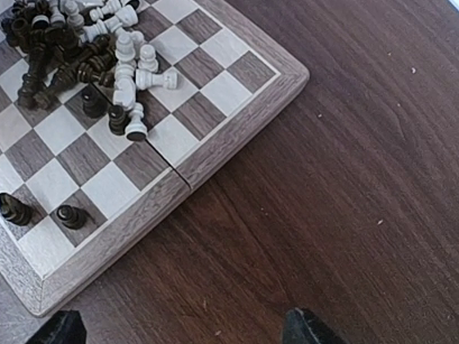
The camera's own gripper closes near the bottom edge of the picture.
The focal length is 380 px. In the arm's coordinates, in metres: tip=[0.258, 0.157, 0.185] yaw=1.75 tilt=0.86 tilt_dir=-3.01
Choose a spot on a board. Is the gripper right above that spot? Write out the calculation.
Board: at (55, 157)
Spot straight below the gripper: (169, 311)
Offset right in the picture ≈ -0.083 m
Offset up in the picture ≈ 0.108 m
Picture right, in the arm's axes = (cos(yaw), sin(yaw)) = (cos(1.75), sin(1.75)) = (-0.178, 0.984)
Picture up, in the arm's axes = (-sin(yaw), cos(yaw)) = (-0.984, -0.178)
Move = offset right × picture right + offset up × picture up = -0.083 × (-0.178, 0.984) + 0.108 × (-0.984, -0.178) = (-0.091, -0.101) m
Target = tip + move = (0.258, 0.157) + (-0.091, -0.101) = (0.167, 0.056) m
Length of the move = √((-0.091)² + (-0.101)²) = 0.136 m
Lined up (within 0.02 m)? 0.136 ≥ 0.02, so no
